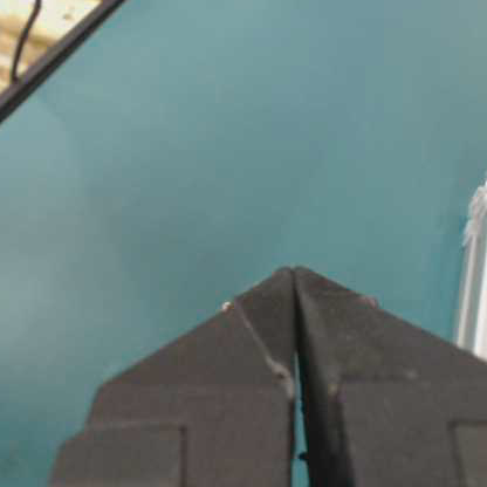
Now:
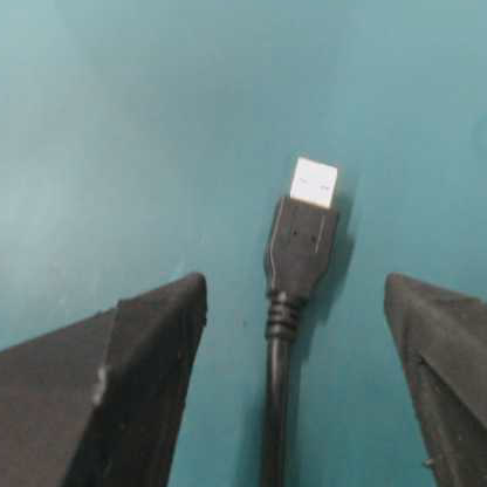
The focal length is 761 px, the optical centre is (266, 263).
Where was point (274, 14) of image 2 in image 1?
[240, 202]
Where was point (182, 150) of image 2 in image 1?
[149, 285]
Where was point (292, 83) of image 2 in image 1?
[242, 254]
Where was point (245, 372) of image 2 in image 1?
hidden
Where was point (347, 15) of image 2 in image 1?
[294, 214]
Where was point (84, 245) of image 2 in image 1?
[60, 340]
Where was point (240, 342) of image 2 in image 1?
hidden
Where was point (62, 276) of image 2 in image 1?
[38, 359]
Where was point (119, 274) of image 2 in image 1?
[82, 366]
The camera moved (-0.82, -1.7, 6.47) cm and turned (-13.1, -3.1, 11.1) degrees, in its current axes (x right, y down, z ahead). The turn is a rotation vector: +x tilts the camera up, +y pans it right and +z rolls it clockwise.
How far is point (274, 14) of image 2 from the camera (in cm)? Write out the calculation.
Same point in image 1: (240, 202)
Lens distortion: small
Corrected for the turn = (240, 202) rotated by (13.1, 3.1, -11.1) degrees = (252, 24)
Shift in x = 252 - 274 = -22 px
Pixels from centre = 252 - 266 = -14 px
Depth = (focal length * move right - pixels from centre * move ahead) / shift = (761 * (-0.82) - (-14) * 6.47) / (-22) = (-624.02 - (-90.58)) / (-22) = -533.44 / (-22) = 24.2 cm
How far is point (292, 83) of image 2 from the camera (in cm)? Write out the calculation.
Same point in image 1: (242, 254)
Lens distortion: small
Corrected for the turn = (242, 254) rotated by (13.1, 3.1, -11.1) degrees = (264, 78)
Shift in x = 264 - 292 = -28 px
Pixels from centre = 264 - 266 = -2 px
Depth = (focal length * move right - pixels from centre * move ahead) / shift = (761 * (-0.82) - (-2) * 6.47) / (-28) = (-624.02 - (-12.94)) / (-28) = -611.08 / (-28) = 21.8 cm
